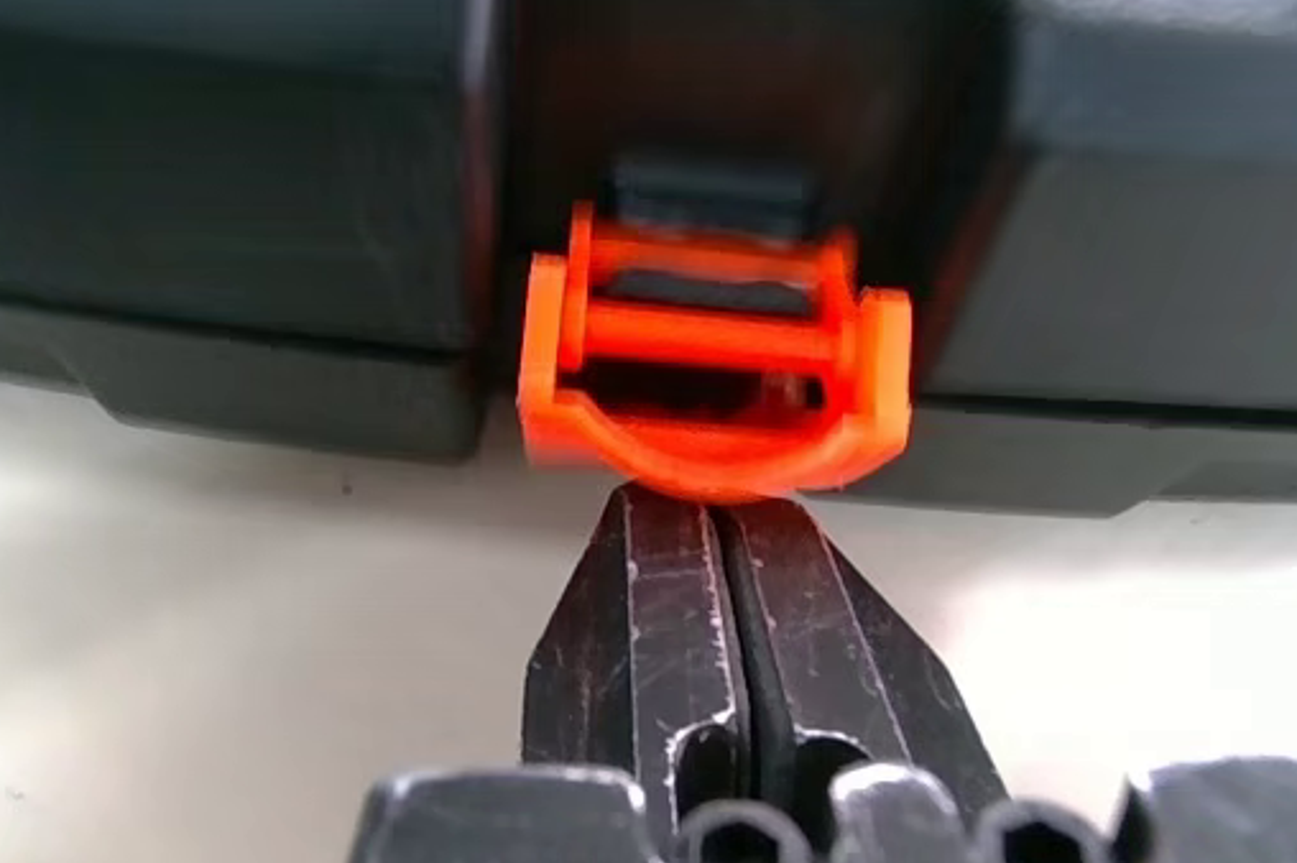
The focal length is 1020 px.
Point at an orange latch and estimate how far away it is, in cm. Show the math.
Position in the image: (818, 420)
Edges: (525, 342), (906, 380)
Apparent size = sqrt((906 - 525)^2 + (380 - 342)^2) = 383 px
Physical size: about 2.7 cm
Distance from the camera = focal length * physical size / apparent size = 1020 * 2.7 / 383 = 7.2 cm
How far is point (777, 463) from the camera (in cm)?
7.3
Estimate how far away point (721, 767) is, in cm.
6.3
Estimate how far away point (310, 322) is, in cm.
7.9
